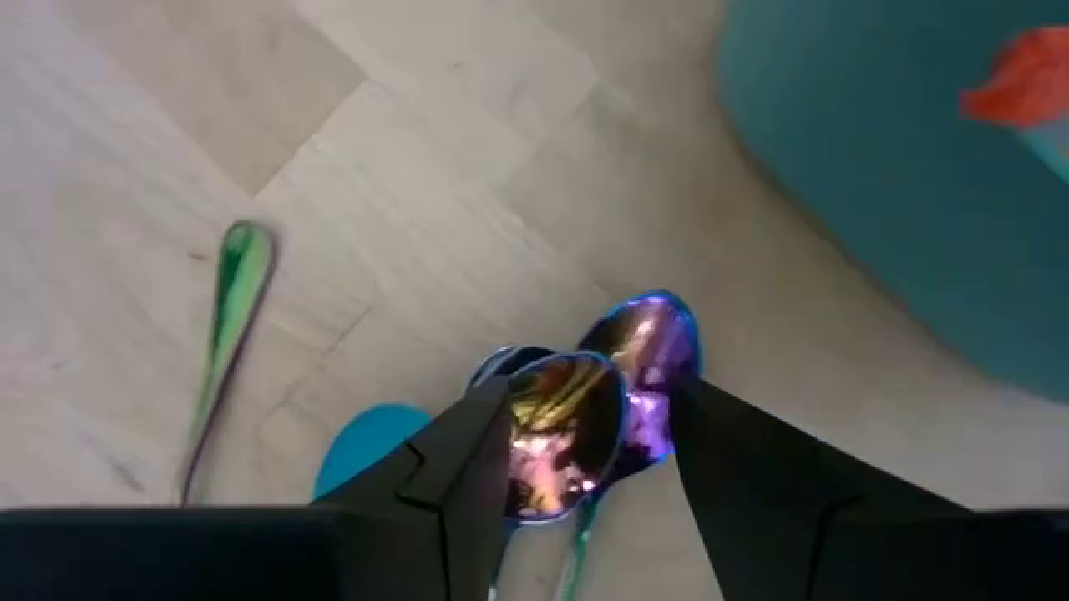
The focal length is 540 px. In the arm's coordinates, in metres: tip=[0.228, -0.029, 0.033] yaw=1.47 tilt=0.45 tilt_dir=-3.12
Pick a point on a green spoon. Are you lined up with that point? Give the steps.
Green spoon: pixel (226, 318)
Going straight down, the gripper lands at: (586, 389)
Gap right in the image: about -0.100 m
Gap up in the image: about 0.017 m
Image right, in the arm's axes = (cos(yaw), sin(yaw)) = (cos(1.47), sin(1.47)) = (0.101, 0.995)
Image up, in the arm's axes = (-sin(yaw), cos(yaw)) = (-0.995, 0.101)
Move = gap right * image right + gap up * image up = -0.100 * (0.101, 0.995) + 0.017 * (-0.995, 0.101) = (-0.027, -0.098) m
Goal = tip + move = (0.228, -0.029) + (-0.027, -0.098) = (0.201, -0.127) m
Length of the move = sqrt((-0.027)^2 + (-0.098)^2) = 0.102 m
Lined up (within 0.02 m)? 0.102 >= 0.02, so no
